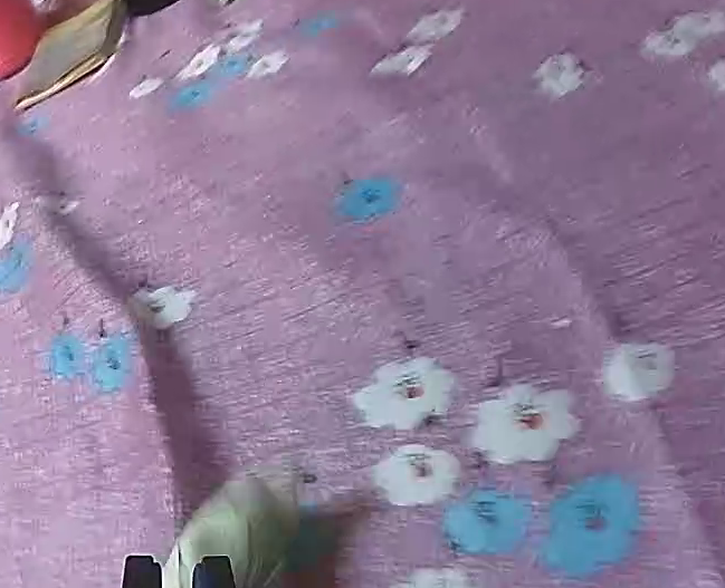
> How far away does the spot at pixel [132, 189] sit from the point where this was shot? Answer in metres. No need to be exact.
Roughly 0.29 m.
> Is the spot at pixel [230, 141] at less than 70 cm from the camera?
Yes.
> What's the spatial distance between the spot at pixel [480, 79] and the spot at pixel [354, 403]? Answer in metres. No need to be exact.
Roughly 0.15 m.
